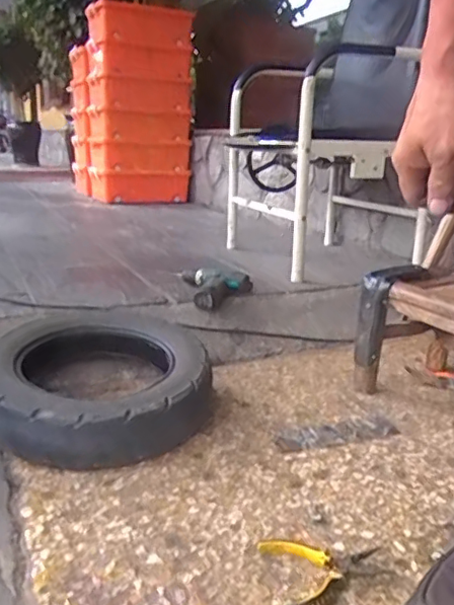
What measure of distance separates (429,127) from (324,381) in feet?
2.602

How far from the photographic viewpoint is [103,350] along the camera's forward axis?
44.95 inches

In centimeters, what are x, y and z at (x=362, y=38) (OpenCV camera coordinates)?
(42.9, -83.8, 178.7)

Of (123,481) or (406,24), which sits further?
(406,24)

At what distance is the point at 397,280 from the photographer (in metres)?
1.064

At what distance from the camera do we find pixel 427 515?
31.05 inches

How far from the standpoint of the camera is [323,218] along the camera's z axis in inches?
83.04

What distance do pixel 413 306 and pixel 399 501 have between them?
13.56 inches

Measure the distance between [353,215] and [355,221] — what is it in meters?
0.026

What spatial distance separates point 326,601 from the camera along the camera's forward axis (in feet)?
2.083

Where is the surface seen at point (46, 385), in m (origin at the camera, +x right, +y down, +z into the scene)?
(-0.335, 0.153, 1.083)

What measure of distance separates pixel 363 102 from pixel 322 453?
1.188 m

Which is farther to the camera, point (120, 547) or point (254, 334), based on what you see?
point (254, 334)

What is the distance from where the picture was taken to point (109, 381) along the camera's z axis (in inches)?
45.17

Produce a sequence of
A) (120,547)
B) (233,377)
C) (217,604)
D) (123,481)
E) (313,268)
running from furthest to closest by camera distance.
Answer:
1. (313,268)
2. (233,377)
3. (123,481)
4. (120,547)
5. (217,604)

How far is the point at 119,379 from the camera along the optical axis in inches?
45.48

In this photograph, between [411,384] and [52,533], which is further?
[411,384]

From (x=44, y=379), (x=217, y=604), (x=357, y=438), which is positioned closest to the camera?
(x=217, y=604)

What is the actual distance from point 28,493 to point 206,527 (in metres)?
0.258

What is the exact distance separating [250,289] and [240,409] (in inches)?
16.88

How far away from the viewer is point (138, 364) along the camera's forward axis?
3.875ft

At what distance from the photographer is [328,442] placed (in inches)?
37.75

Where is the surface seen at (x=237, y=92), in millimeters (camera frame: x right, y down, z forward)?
(35, -682, 1845)
